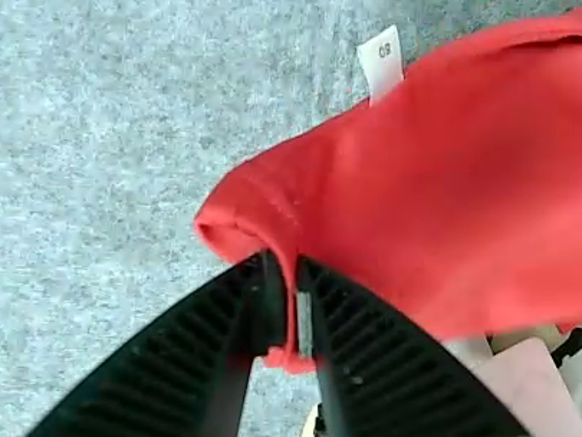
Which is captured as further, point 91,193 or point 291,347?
point 91,193

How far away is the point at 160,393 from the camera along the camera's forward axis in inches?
3.69

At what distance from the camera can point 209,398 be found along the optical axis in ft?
0.308

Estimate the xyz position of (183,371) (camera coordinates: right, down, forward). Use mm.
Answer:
(-16, 22, 99)

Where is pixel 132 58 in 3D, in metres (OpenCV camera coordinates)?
(-0.047, -0.047, 0.192)

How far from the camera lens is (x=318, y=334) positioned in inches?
4.50

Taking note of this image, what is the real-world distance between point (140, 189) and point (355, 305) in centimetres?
12.0

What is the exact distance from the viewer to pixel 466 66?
18.4 centimetres

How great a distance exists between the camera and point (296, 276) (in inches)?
5.25

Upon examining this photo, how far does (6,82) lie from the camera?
196mm

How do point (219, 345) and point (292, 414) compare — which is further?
point (292, 414)

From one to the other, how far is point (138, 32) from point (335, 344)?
0.121m

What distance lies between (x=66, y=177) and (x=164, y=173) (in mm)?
31

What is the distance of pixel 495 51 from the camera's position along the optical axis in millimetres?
180

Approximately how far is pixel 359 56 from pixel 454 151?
4.1 cm

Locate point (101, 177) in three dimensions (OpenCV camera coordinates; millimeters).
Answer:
(-61, -13, 213)

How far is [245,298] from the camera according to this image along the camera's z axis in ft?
0.388

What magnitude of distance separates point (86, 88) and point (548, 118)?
0.440 feet

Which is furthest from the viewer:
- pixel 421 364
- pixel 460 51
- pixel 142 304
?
pixel 142 304

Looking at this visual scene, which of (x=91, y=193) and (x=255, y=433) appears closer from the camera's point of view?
(x=91, y=193)

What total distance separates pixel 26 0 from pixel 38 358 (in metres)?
0.137

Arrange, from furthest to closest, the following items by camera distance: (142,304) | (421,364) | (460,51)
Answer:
(142,304) → (460,51) → (421,364)

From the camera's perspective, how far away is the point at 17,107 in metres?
0.200
